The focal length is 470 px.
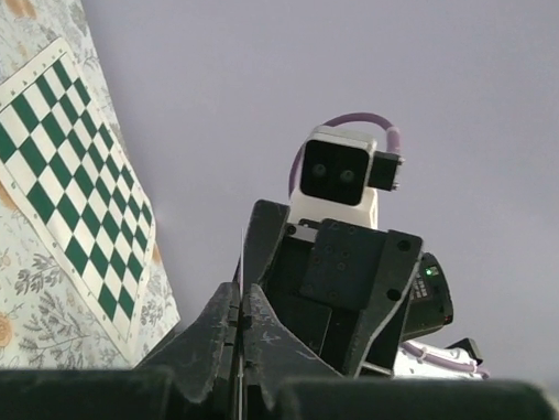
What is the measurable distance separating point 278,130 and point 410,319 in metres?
0.522

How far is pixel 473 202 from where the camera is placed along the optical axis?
807 millimetres

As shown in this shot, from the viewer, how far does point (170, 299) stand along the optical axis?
0.784m

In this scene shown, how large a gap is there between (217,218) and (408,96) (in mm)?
378

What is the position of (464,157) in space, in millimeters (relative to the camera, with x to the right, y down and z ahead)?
(301, -85, 802)

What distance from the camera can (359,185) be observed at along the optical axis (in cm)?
30.2

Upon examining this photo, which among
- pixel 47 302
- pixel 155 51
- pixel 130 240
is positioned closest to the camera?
pixel 47 302

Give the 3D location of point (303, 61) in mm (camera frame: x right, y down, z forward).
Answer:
(37, -246, 804)

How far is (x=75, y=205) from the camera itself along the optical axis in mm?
548

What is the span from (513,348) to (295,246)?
698 mm

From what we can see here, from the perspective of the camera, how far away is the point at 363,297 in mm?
260

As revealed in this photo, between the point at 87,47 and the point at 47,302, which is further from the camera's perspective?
the point at 87,47

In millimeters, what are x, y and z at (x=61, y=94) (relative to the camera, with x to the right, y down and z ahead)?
(-285, -150, 602)

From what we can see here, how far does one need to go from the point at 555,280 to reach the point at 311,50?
1.828 feet

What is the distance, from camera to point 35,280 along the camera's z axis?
1.397 ft

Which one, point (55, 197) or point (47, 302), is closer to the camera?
point (47, 302)

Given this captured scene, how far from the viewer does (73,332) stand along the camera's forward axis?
1.510ft

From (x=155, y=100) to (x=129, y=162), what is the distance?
0.393ft

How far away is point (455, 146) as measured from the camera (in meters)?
0.801

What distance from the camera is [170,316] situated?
2.482 feet

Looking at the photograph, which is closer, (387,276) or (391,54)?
(387,276)

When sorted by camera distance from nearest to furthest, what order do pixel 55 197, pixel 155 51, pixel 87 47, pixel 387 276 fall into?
pixel 387 276, pixel 55 197, pixel 87 47, pixel 155 51

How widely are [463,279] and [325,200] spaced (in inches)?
23.13
